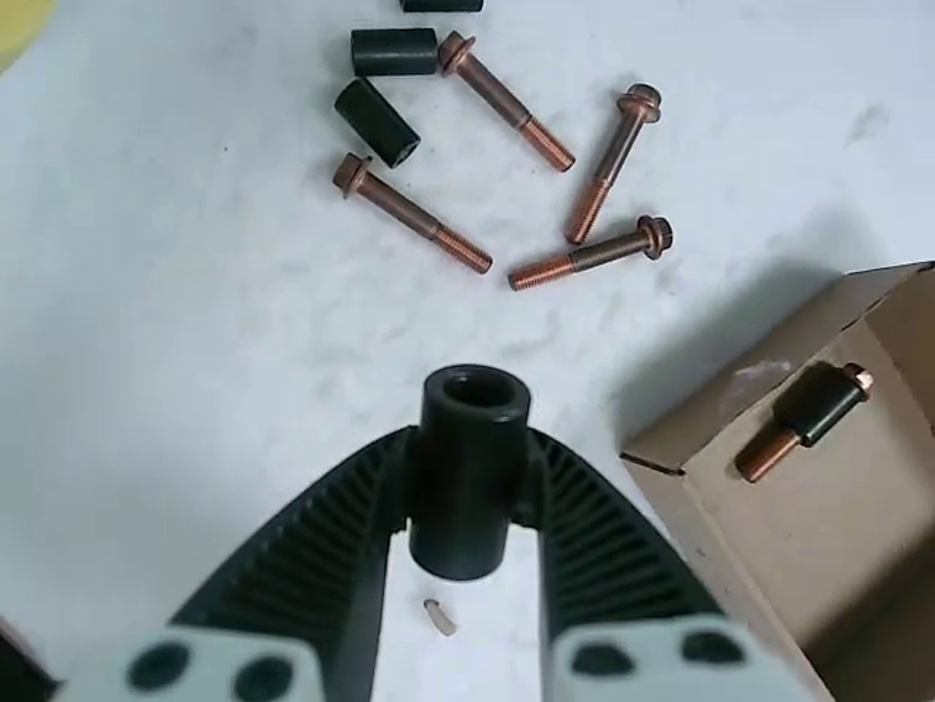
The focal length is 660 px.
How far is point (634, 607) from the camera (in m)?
0.086
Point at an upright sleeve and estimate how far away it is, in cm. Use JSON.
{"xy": [469, 490], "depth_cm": 11.8}
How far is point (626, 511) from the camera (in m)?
0.105
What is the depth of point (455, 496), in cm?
11.9
